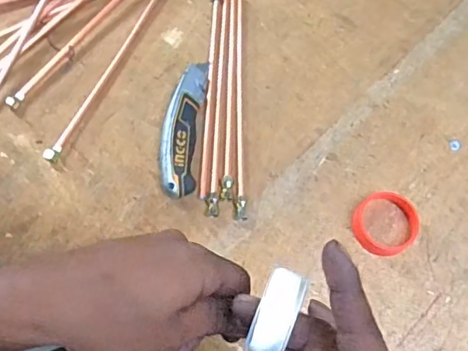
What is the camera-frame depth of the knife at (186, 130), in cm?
59.9
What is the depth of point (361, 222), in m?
0.561
